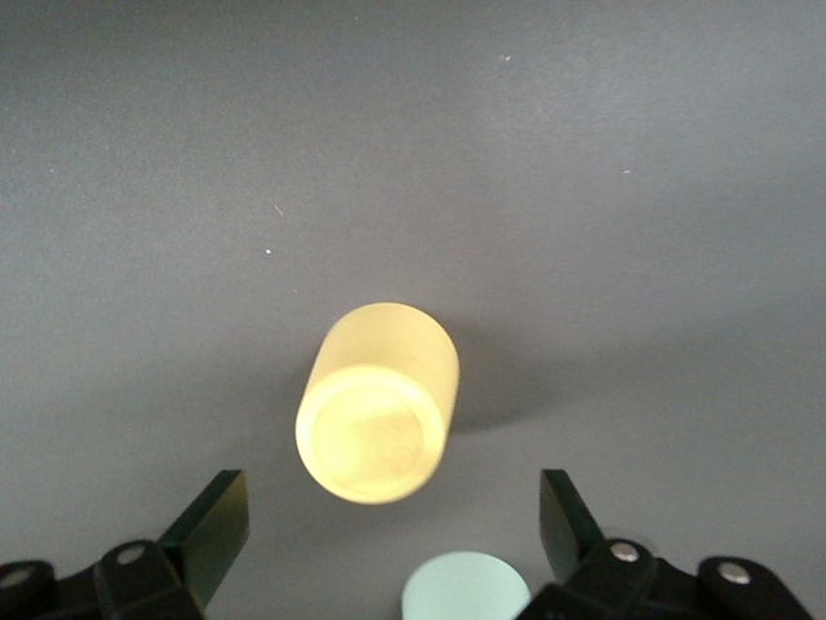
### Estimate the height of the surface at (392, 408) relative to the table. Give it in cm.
8.3 centimetres

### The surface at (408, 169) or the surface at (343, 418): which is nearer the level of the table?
The surface at (408, 169)

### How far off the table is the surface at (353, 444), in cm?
8.3 centimetres

